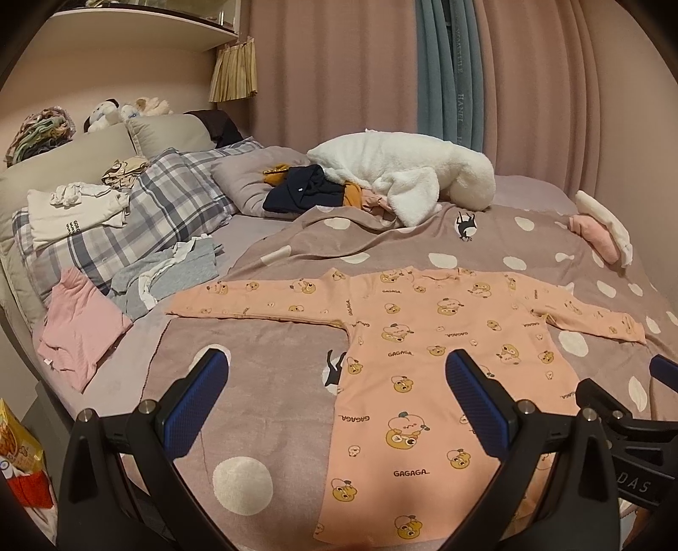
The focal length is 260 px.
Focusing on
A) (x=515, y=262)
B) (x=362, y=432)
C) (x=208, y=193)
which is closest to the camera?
(x=362, y=432)

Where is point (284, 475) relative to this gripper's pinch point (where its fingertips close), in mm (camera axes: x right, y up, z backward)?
(-53, -154, -60)

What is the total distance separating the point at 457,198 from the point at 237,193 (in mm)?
705

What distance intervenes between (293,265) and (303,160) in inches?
29.60

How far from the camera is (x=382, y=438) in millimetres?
221

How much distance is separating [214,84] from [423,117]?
48.89 inches

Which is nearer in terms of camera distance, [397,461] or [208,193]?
[397,461]

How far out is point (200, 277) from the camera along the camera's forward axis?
0.50 metres

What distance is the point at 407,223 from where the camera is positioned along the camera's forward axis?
64.6 centimetres

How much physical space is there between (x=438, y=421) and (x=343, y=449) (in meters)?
0.10

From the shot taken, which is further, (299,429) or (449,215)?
(449,215)

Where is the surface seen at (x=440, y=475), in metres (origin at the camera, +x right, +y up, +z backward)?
(0.095, -0.187, -0.178)

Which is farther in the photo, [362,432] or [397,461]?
[362,432]

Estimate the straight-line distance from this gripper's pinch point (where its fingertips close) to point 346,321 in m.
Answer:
0.25

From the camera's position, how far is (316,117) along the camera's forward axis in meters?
1.29

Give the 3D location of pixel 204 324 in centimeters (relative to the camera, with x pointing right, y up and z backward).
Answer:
(-22.2, -7.6, -38.0)

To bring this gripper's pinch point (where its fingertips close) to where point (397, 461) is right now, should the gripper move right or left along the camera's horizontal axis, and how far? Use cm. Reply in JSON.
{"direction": "right", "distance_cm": 5.5}

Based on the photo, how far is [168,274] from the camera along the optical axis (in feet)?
1.62

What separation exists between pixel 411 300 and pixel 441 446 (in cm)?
25.9

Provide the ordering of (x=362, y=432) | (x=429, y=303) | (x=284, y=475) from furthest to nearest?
(x=429, y=303) → (x=362, y=432) → (x=284, y=475)

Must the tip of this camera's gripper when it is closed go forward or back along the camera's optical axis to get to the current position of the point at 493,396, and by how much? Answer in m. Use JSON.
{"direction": "back", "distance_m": 0.059}

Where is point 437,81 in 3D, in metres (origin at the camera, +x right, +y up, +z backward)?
(0.507, 1.025, -1.003)

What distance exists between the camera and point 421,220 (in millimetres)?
638

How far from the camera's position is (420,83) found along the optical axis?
105.7 cm

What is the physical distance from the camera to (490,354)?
0.30 metres

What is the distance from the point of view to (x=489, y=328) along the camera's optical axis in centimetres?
34.6

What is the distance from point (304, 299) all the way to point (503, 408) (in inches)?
15.25
